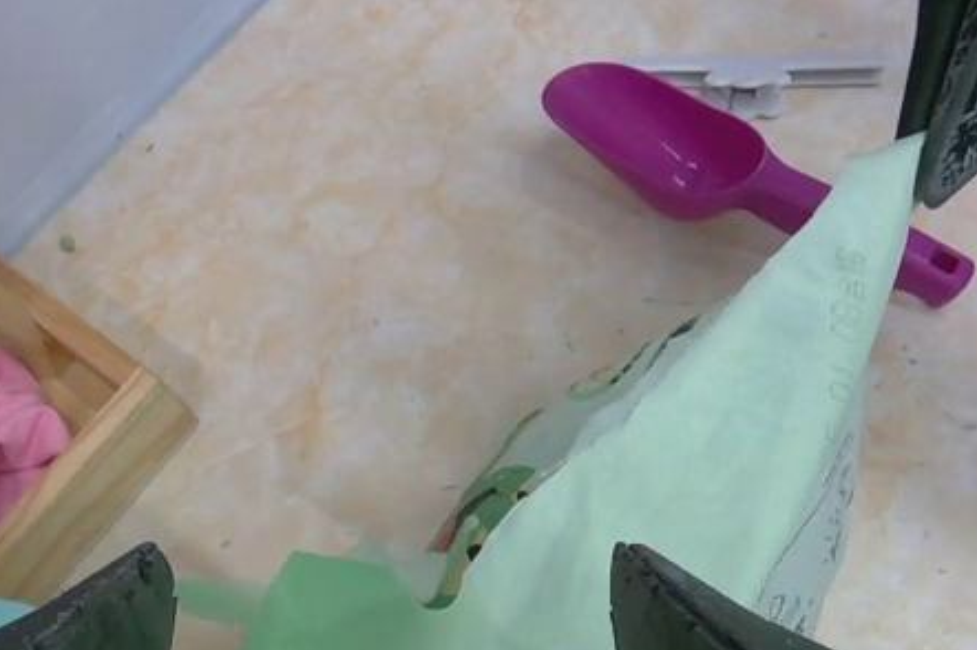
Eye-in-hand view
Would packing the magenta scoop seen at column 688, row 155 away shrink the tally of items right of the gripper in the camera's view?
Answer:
Yes.
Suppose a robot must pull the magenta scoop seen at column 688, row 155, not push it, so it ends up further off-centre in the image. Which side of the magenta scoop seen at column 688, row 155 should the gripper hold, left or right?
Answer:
Right.
